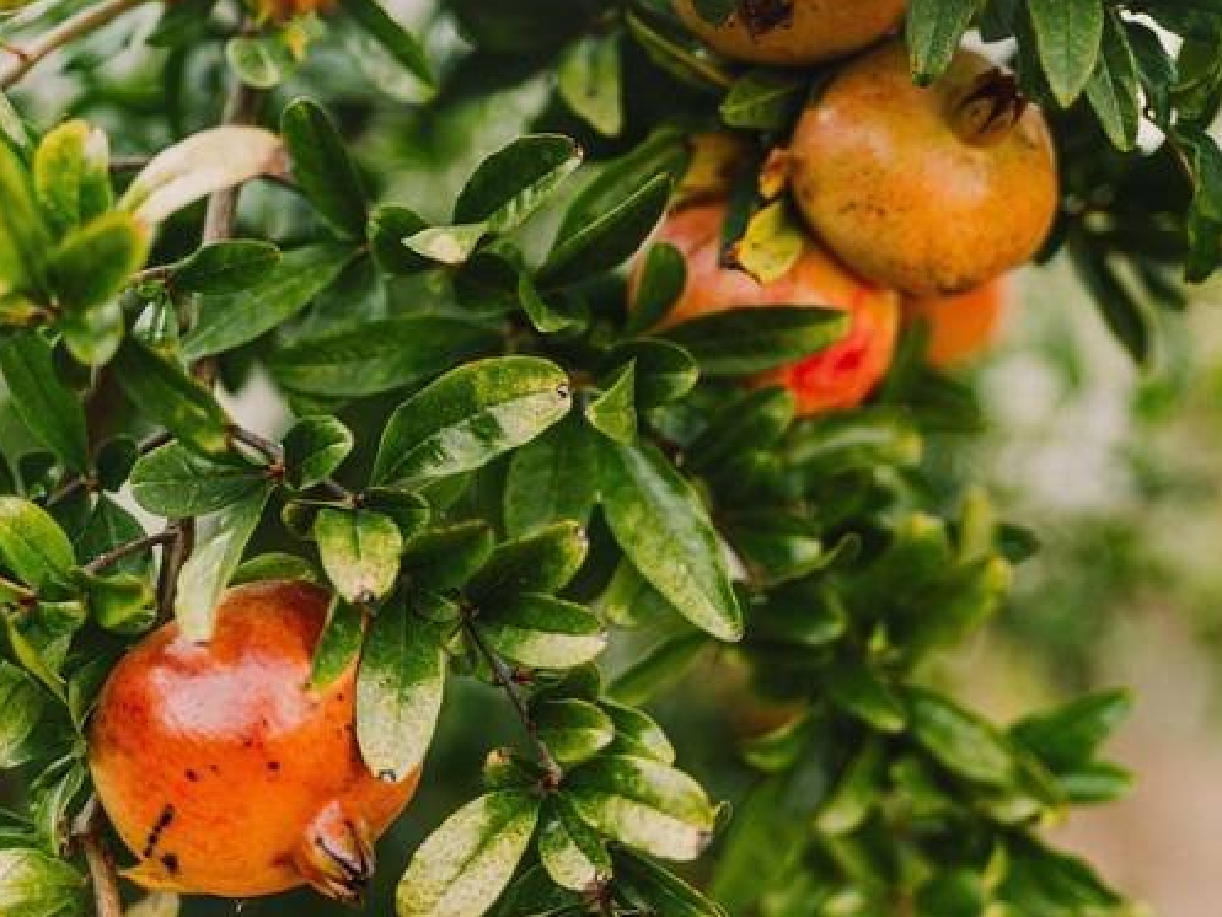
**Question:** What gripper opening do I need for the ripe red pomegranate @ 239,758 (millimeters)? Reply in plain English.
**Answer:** Edge to edge, the ripe red pomegranate @ 239,758 spans 80mm.

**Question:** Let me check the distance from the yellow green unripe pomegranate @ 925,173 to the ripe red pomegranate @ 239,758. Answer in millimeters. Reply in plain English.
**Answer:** In the real scene, the yellow green unripe pomegranate @ 925,173 and the ripe red pomegranate @ 239,758 are separated by 245mm, point to point.

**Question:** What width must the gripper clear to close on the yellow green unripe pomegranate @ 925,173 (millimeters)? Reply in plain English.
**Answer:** For the yellow green unripe pomegranate @ 925,173, the width is 77mm.

